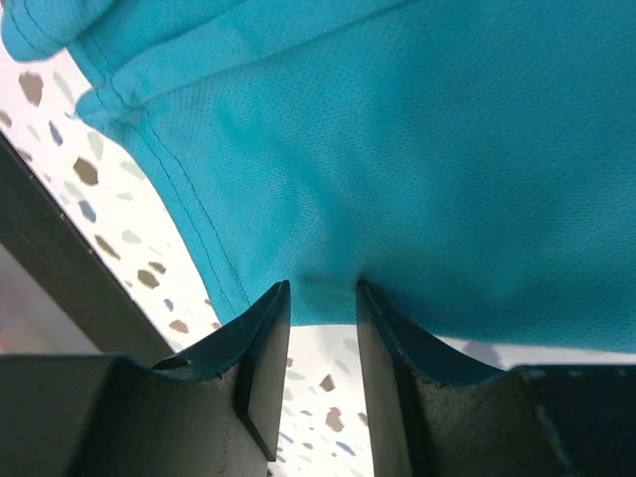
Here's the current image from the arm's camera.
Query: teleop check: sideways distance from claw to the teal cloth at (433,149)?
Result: It comes to 3 cm to the right.
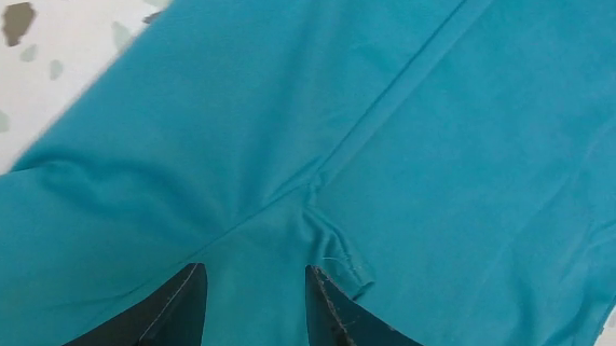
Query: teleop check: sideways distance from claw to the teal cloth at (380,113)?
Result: It comes to 6 cm to the right.
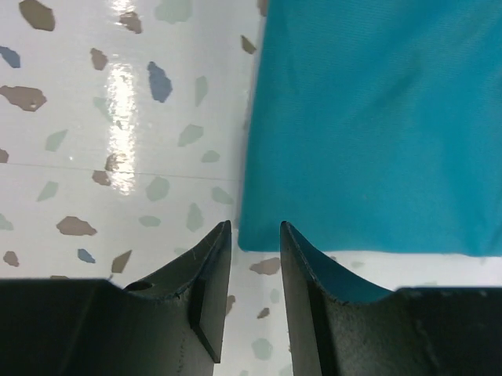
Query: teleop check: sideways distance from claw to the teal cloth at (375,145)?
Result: It comes to 7 cm to the right.
